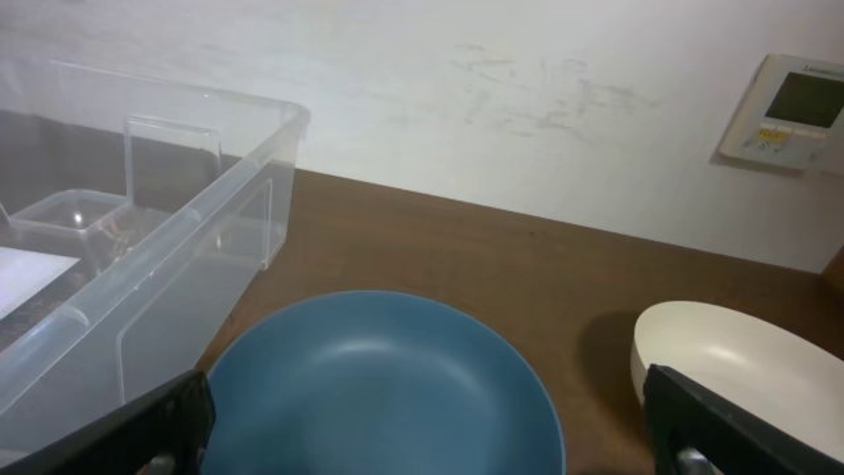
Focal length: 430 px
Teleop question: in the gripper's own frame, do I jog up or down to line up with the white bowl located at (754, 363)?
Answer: Down
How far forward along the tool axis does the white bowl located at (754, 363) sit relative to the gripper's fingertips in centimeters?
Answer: 22.7 centimeters
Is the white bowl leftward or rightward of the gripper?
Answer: Right
